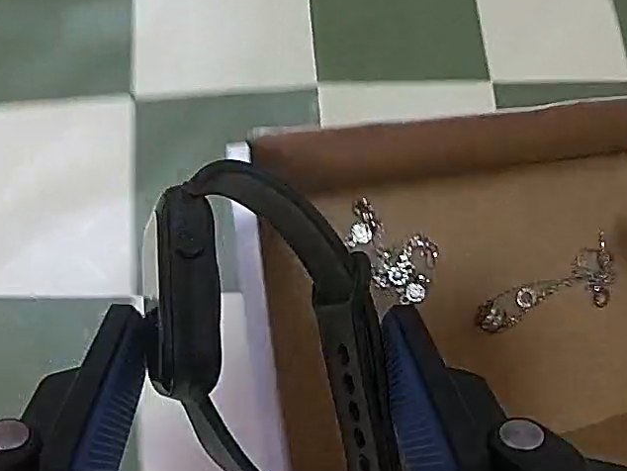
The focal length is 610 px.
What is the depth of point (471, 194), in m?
0.231
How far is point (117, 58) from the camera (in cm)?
24.8
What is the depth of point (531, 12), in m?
0.252
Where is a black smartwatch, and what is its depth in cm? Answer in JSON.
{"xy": [187, 342], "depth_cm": 10.1}
